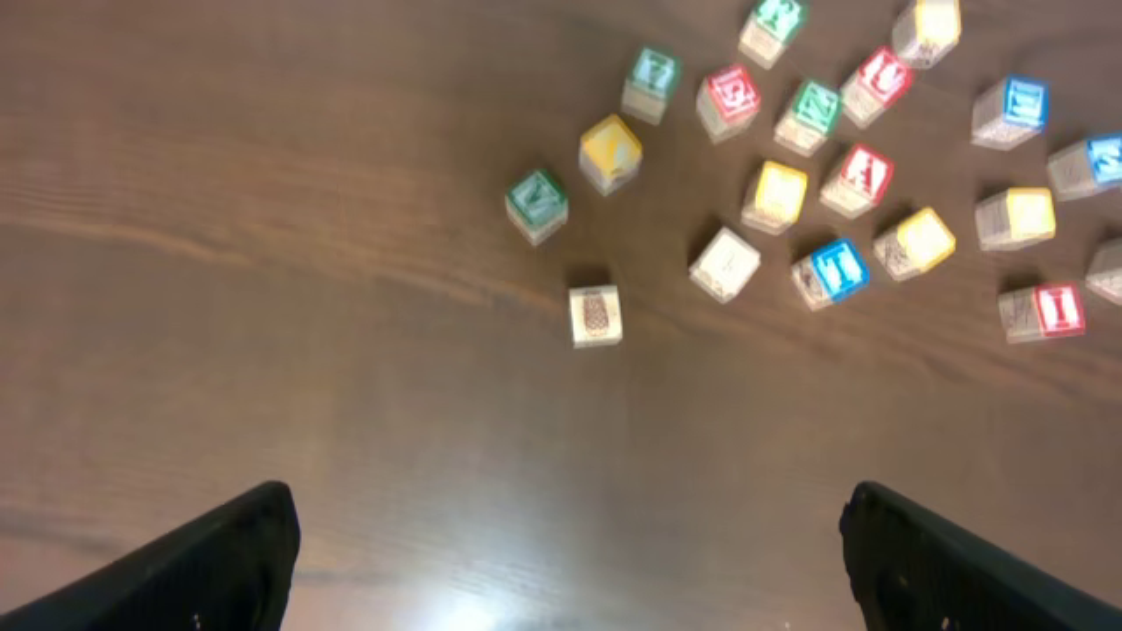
Compared to the yellow cube at 914,246, does the yellow block at 609,142 lie to the left or the right in this wrist-camera image? Answer: Left
Would a 0.6 inches gap between the fingers be too small for the yellow-topped cube at 774,207? Answer yes or no. Answer: Yes
Work out the camera-relative left/right, up/down and forward/back move that takes the yellow-topped cube at 774,207 to the spot where the yellow cube at 914,246 is. Answer in inches. Answer: Right: 3.6 inches, down: 1.0 inches, back: 0.0 inches
Can you confirm whether the yellow block at 609,142 is narrower than 0.6 inches? Answer yes or no. Answer: No
For moving the yellow block at 609,142 to the yellow cube at 914,246, state the direction in the image: up or down. Answer: Down
